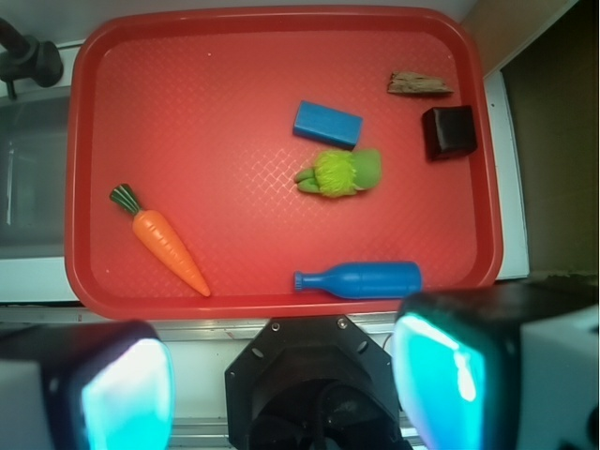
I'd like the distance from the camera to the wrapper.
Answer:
not in the image
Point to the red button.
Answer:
can't see any red button
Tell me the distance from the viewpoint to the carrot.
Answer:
approx. 0.297 m
